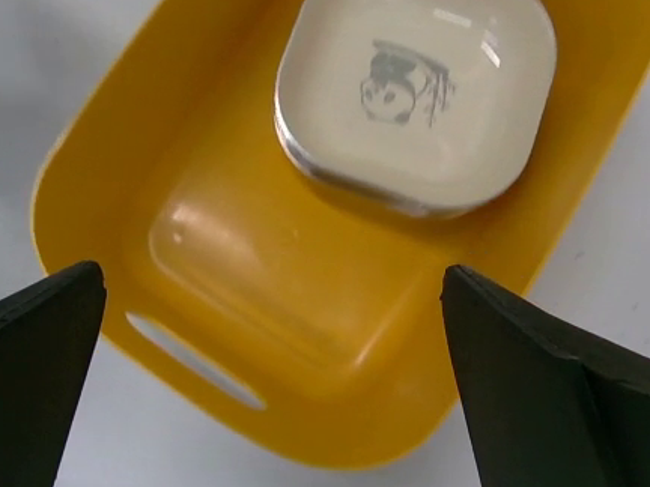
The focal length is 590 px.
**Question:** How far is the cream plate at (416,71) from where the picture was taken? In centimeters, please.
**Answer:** about 35.4 cm

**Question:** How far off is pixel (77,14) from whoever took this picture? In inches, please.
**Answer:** about 14.8 in

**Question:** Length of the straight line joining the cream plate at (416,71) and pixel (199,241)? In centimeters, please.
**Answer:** about 16.8 cm

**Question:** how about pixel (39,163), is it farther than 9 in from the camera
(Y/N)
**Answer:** Y

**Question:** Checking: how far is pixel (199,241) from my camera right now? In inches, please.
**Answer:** about 14.2 in

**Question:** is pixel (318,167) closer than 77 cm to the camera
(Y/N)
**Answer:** Y

